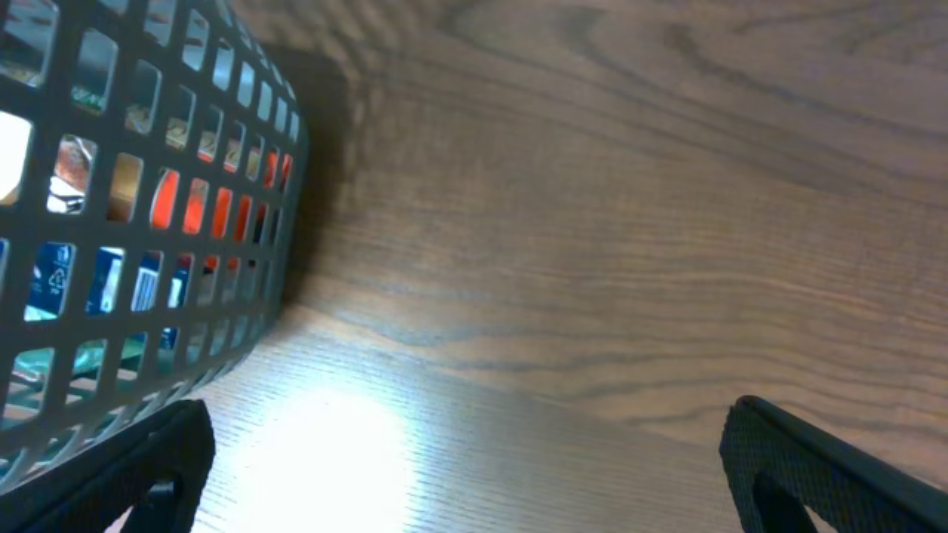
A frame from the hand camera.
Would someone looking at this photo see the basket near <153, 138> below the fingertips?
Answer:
no
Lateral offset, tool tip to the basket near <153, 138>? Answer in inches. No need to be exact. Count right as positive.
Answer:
-5
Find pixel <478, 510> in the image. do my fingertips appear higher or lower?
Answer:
higher
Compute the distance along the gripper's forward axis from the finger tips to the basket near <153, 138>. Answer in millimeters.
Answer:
121
